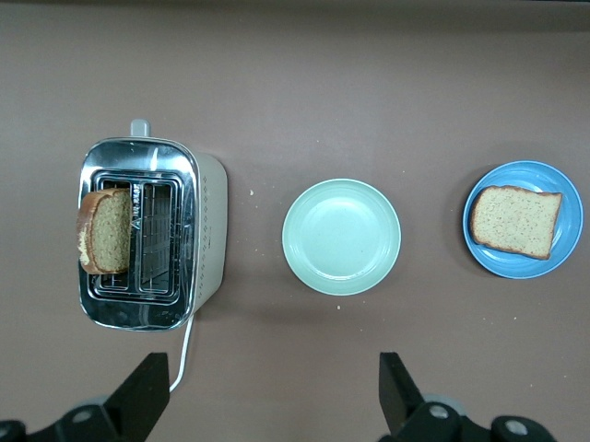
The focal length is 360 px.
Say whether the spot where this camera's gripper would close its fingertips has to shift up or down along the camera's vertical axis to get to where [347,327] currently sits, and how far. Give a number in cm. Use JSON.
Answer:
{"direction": "down", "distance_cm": 12.1}

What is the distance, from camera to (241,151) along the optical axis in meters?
0.62

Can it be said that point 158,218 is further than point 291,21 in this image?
No

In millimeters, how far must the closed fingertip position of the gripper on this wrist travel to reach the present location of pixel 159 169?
343

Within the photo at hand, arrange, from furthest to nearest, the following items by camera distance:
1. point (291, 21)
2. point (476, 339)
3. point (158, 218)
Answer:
point (476, 339) → point (291, 21) → point (158, 218)

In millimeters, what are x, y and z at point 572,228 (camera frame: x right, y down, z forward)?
(459, 6, 592)

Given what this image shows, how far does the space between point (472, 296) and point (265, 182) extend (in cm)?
41.6

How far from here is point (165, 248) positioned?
48.8 centimetres

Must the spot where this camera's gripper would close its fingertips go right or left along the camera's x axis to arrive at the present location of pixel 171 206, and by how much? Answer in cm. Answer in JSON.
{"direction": "left", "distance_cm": 14.7}

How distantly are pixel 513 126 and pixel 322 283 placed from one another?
0.42m

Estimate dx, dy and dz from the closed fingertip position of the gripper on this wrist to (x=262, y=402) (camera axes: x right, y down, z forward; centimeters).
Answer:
(-5.6, 26.6, 49.2)

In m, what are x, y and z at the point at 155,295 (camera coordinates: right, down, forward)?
(-0.182, 0.089, 0.453)

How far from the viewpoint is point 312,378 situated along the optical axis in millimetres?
649

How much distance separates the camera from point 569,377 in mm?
635

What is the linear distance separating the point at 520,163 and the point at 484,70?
167mm

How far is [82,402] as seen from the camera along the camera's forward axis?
666 mm

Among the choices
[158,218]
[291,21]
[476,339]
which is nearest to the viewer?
[158,218]

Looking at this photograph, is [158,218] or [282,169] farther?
[282,169]

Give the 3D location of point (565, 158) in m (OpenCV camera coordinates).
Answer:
(0.456, -0.113, 0.603)

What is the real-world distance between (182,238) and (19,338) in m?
0.47

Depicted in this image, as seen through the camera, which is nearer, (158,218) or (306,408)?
(158,218)

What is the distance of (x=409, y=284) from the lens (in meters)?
0.63

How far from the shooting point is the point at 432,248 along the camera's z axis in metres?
0.62

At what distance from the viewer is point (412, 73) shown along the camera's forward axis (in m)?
0.60

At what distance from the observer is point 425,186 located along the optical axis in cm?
61.4

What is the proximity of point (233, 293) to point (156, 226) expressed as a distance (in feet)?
0.71

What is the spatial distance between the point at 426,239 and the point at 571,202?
24.2 centimetres
